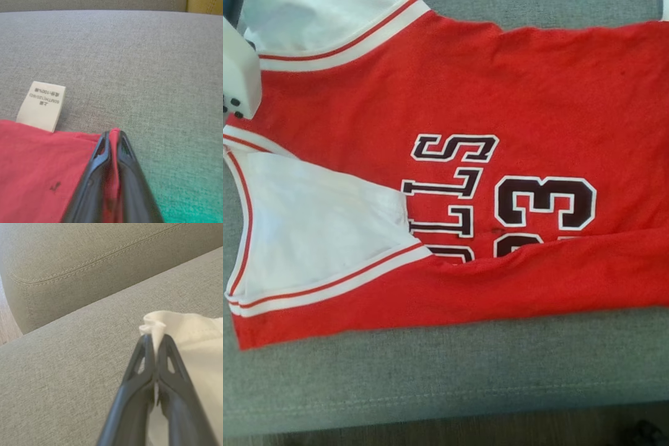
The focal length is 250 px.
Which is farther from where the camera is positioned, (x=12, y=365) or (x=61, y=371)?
(x=12, y=365)

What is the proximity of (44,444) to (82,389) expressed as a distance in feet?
0.141

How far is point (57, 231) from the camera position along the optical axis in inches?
16.12

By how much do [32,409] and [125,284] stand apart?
24.9 cm

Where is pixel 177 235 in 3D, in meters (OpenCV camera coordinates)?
(0.106, -0.162, 0.385)

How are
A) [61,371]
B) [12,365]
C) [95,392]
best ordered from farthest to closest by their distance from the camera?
[12,365]
[61,371]
[95,392]

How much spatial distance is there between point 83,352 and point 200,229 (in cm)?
30.6

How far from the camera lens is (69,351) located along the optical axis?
231 mm

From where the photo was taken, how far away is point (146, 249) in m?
0.383

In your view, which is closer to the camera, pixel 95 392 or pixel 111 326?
pixel 95 392

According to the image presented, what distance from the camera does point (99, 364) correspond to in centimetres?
20.6

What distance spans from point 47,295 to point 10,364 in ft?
0.531

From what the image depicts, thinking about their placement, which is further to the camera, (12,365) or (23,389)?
(12,365)

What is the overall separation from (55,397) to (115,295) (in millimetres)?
132

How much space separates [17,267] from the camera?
0.410 meters

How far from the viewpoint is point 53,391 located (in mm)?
205

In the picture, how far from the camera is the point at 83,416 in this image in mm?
181

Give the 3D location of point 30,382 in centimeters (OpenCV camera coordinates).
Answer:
(-6.6, 3.9, 22.0)

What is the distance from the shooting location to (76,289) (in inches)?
15.11

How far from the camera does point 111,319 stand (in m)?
0.244

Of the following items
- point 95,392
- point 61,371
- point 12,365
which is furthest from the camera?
point 12,365

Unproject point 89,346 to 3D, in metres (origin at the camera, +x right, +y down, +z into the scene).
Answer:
(-0.019, 0.011, 0.227)

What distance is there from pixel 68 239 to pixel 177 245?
0.569 ft
